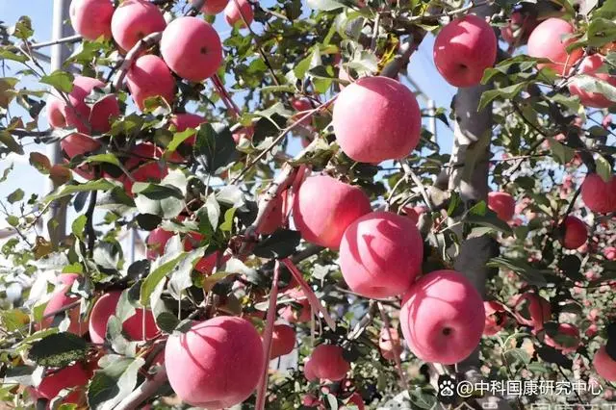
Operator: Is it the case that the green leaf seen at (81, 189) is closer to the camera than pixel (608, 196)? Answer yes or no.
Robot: yes
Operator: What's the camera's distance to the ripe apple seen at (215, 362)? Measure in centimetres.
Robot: ~85.2 cm
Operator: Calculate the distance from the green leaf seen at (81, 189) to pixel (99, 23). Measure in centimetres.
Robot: ~44.3 cm
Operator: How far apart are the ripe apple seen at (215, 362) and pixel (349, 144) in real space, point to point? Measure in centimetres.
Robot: ~25.1 cm
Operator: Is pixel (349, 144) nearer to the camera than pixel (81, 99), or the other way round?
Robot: pixel (349, 144)
